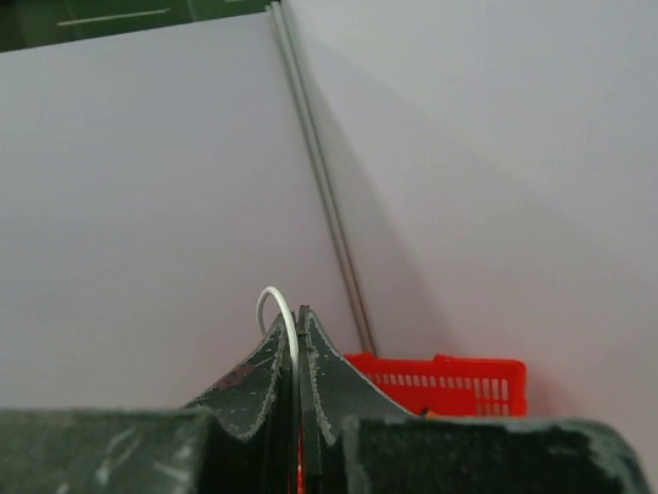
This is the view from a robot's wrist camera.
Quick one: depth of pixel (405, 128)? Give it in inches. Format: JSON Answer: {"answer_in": 32.9}
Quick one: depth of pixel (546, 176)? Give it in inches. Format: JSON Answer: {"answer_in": 26.9}
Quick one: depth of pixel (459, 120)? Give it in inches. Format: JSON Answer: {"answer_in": 29.5}
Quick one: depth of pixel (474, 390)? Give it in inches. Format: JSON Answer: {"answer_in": 34.2}
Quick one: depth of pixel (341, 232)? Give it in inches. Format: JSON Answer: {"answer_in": 42.3}
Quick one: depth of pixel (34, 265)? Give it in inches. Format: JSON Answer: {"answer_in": 28.2}
